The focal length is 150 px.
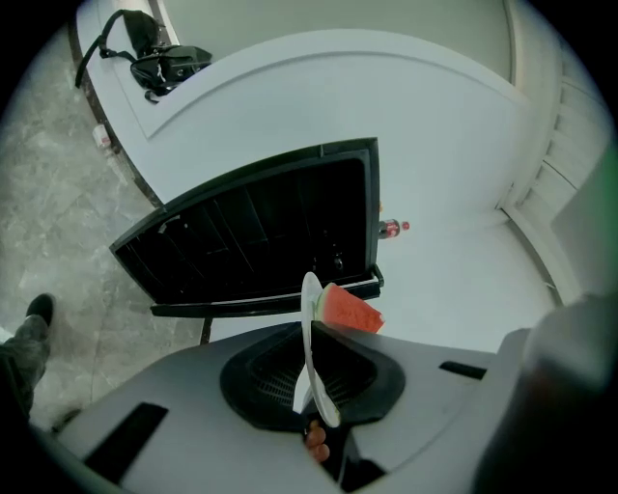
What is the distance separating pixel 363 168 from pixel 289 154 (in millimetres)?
154

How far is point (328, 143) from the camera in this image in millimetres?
240

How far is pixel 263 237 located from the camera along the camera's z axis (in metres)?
0.711

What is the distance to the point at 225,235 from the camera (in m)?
0.675

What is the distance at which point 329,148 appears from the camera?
0.245m

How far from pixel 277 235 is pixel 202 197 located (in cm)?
44.1

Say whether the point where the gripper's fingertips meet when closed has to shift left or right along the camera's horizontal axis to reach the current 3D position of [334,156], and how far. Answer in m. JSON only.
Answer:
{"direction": "right", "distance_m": 0.041}

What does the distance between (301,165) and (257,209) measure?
0.415 m

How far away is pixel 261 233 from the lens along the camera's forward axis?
2.280 ft

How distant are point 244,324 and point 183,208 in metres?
0.777

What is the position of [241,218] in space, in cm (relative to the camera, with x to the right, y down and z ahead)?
(-31.2, -14.2, 63.4)

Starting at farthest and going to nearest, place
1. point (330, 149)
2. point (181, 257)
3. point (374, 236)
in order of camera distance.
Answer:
point (181, 257) > point (374, 236) > point (330, 149)

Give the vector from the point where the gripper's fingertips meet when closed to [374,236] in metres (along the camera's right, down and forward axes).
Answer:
(0.169, -0.087, 0.268)

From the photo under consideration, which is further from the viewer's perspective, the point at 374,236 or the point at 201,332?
the point at 201,332

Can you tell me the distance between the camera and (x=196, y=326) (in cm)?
80.5

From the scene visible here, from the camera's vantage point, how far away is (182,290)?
0.561 metres

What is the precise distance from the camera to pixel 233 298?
1.586 ft

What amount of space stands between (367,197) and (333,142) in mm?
141

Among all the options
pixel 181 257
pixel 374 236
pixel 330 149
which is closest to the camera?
pixel 330 149

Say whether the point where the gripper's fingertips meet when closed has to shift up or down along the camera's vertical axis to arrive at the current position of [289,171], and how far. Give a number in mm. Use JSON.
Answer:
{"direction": "up", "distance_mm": 211}

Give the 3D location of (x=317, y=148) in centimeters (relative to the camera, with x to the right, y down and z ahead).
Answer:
(1.5, -19.2, 24.4)

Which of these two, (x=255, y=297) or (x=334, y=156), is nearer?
(x=334, y=156)

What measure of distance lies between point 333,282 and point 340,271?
0.044 m

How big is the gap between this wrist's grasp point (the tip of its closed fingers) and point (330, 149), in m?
0.282

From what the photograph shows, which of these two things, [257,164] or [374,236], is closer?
[257,164]

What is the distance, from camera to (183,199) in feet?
0.912

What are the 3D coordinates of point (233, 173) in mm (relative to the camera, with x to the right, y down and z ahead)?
(-156, -157, 261)
